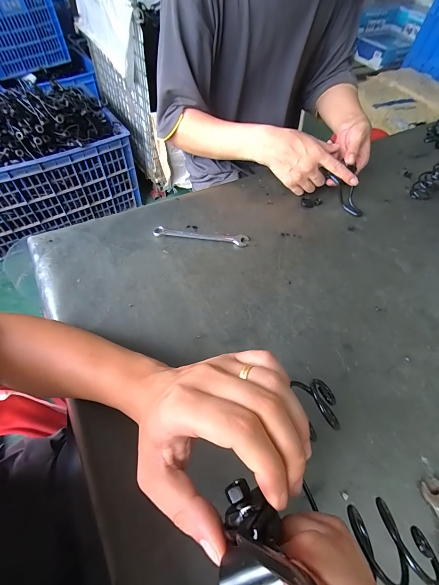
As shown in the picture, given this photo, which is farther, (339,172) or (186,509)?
(339,172)

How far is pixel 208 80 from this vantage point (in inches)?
21.42

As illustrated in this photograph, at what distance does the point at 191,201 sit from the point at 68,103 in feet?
3.667

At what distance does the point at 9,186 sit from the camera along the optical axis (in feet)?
3.537

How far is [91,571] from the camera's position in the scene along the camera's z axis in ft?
1.106

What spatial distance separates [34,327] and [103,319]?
0.089 meters

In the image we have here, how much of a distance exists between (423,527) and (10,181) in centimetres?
147.3

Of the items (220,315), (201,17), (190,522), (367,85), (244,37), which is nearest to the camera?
(190,522)

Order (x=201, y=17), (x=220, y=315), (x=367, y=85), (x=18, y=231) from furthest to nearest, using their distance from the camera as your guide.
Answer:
1. (x=367, y=85)
2. (x=18, y=231)
3. (x=201, y=17)
4. (x=220, y=315)

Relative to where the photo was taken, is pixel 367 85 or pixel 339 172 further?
pixel 367 85

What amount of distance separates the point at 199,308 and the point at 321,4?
24.84 inches

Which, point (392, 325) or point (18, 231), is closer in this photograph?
point (392, 325)

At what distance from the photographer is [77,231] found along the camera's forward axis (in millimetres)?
459

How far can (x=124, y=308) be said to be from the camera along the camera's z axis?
39.4 cm

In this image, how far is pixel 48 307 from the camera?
1.296 ft

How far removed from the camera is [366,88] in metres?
1.931

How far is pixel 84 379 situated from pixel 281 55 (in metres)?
0.691

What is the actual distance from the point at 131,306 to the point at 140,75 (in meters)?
1.174

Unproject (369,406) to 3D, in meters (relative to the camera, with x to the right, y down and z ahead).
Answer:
(0.191, 0.145, 0.339)

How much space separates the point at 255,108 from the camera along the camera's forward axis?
0.630 metres

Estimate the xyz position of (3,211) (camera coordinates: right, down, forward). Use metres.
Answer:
(-0.917, -0.345, 1.134)

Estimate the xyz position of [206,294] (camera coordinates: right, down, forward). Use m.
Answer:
(-0.021, 0.003, 0.417)

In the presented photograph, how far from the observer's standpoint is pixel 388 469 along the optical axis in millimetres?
304
